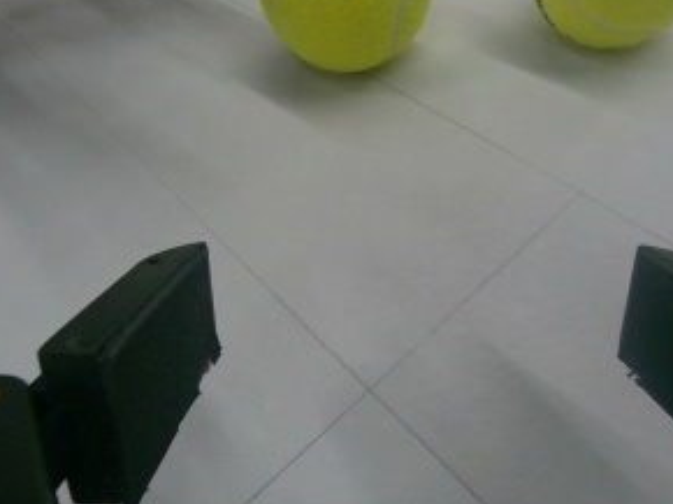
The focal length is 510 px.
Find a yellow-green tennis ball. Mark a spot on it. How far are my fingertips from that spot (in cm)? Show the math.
Where the fingertips would meet: pixel (410, 284), depth ≈ 11.2 cm
Yellow-green tennis ball: pixel (344, 12), depth ≈ 16.9 cm
Ahead = object depth - fingertip depth = 16.9 - 11.2 = 5.7 cm
Right of the fingertips ≈ -1.7 cm
Down from the fingertips ≈ -8.7 cm
Total distance = √(ahead² + right² + down²) = √(5.7² + (-1.7)² + (-8.7)²) = 10.5 cm
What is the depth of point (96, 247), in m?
0.16
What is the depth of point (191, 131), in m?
0.19
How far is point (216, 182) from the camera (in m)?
0.18
